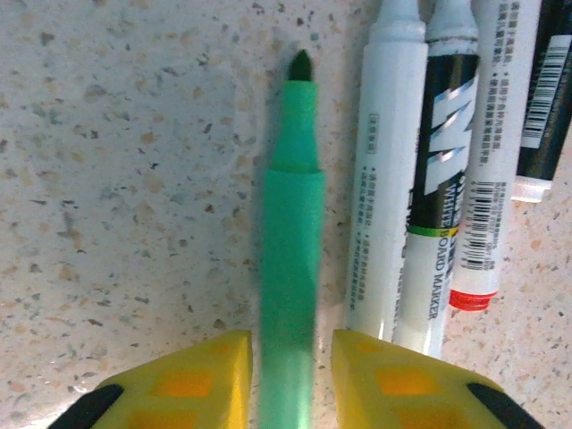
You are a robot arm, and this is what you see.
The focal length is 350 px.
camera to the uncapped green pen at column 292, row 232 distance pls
81 mm
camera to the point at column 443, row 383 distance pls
63 mm
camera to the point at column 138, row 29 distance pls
72 mm
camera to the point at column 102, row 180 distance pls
77 mm
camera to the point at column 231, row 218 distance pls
88 mm
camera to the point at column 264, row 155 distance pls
87 mm
